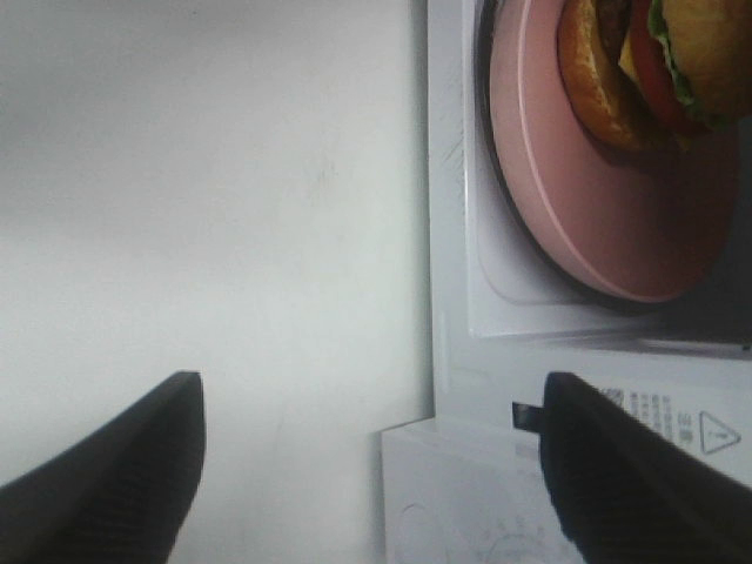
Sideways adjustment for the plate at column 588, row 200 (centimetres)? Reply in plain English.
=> The TCP must translate sideways to align with the plate at column 588, row 200, by 12.0 centimetres to the right.
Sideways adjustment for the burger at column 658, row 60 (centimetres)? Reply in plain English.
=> The TCP must translate sideways to align with the burger at column 658, row 60, by 13.2 centimetres to the right.
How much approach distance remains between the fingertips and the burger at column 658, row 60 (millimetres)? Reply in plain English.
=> The axial distance from the jaws to the burger at column 658, row 60 is 179 millimetres.
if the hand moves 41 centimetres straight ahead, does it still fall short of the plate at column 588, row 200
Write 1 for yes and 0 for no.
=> 0
